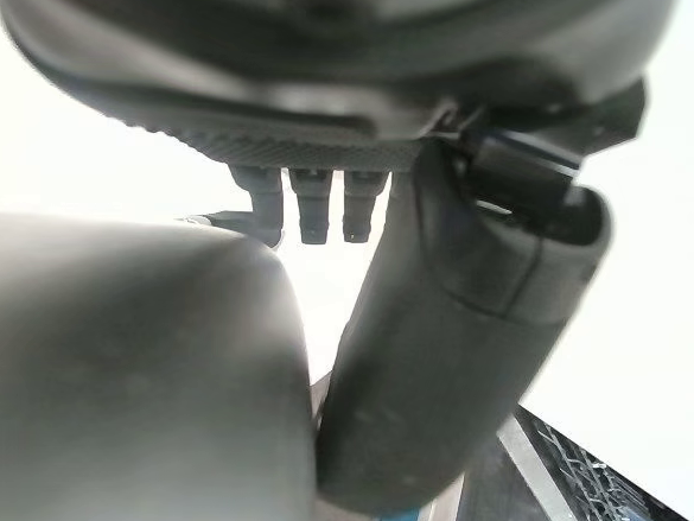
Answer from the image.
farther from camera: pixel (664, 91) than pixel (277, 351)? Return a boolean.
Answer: true
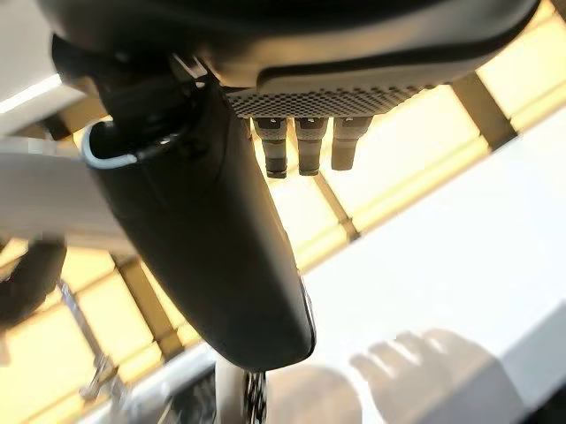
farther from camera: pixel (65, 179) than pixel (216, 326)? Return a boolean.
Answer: true
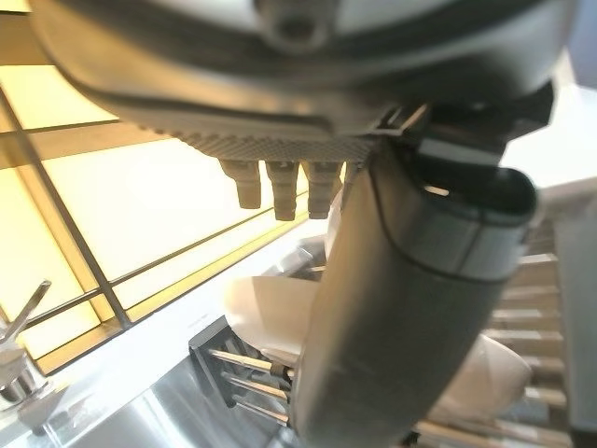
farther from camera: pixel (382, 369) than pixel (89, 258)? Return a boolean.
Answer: false
